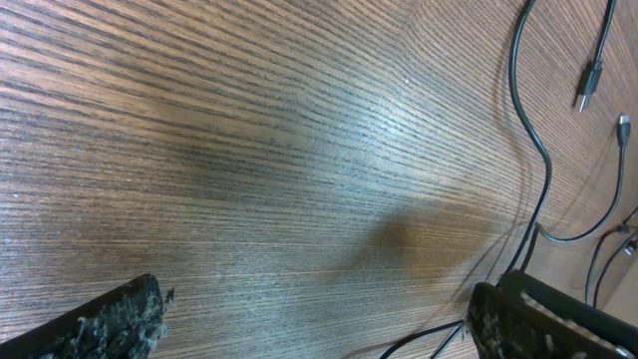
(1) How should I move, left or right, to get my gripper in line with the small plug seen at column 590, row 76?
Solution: Right.
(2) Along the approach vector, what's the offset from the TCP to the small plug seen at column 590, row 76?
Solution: Roughly 6.3 inches.
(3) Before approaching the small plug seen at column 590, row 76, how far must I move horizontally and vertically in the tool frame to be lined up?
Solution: 7.4 inches right, 1.6 inches up.
